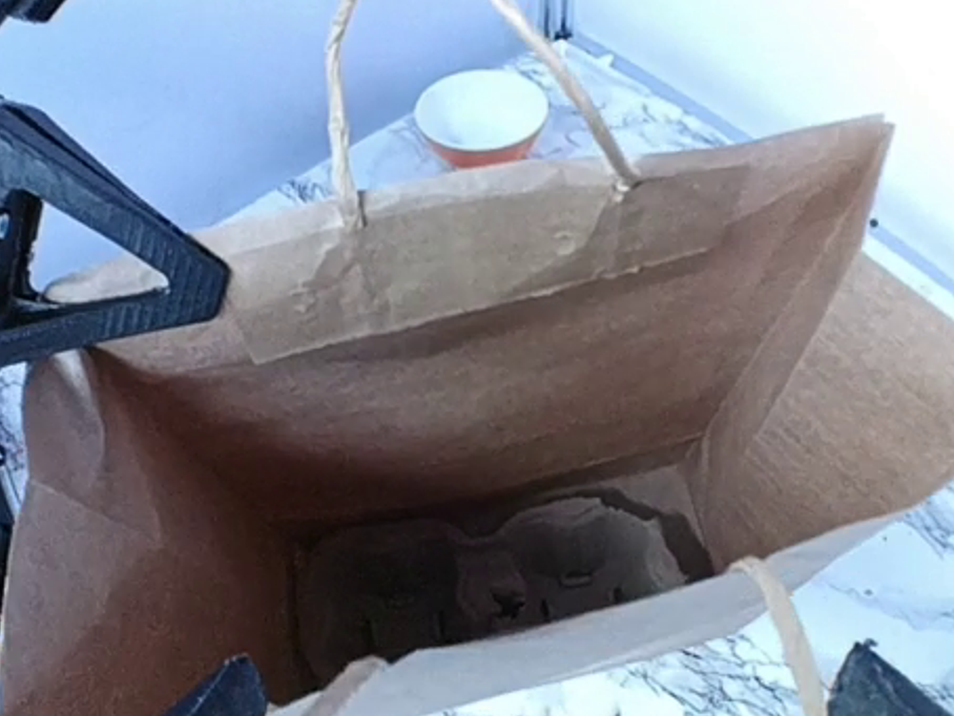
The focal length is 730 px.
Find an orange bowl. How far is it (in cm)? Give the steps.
Pixel: (482, 118)
Opposite edges: (415, 118), (547, 118)
Apparent size = 547 - 415 = 132 px
Physical size: about 11.8 cm
Distance = focal length * physical size / apparent size = 730 * 11.8 / 132 = 65.3 cm
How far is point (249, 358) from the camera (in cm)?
21.2
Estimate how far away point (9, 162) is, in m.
0.132
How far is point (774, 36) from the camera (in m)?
0.617
